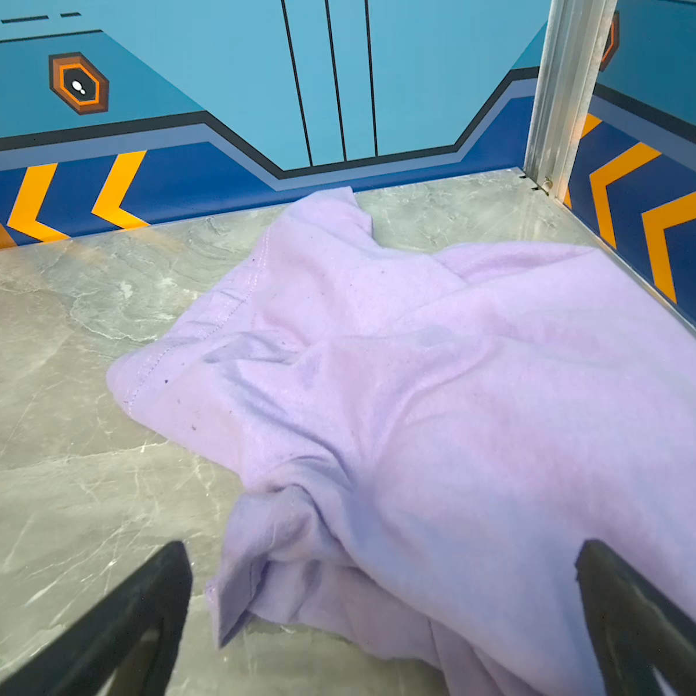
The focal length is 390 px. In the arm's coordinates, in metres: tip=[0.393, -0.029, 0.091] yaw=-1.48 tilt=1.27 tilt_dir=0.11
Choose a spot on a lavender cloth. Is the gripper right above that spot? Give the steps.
Lavender cloth: at (463, 409)
Spot straight below the gripper: (384, 590)
Offset right in the image ≈ 0.033 m
Offset up in the image ≈ 0.059 m
Image right, in the arm's axes = (cos(yaw), sin(yaw)) = (cos(-1.48), sin(-1.48)) = (0.091, -0.996)
Image up, in the arm's axes = (-sin(yaw), cos(yaw)) = (0.996, 0.091)
Move = offset right · image right + offset up · image up = 0.033 · (0.091, -0.996) + 0.059 · (0.996, 0.091) = (0.062, -0.027) m
Target = tip + move = (0.393, -0.029) + (0.062, -0.027) = (0.455, -0.056) m
Length of the move = √(0.062² + (-0.027)²) = 0.068 m
Lined up (within 0.02 m)? 0.068 ≥ 0.02, so no
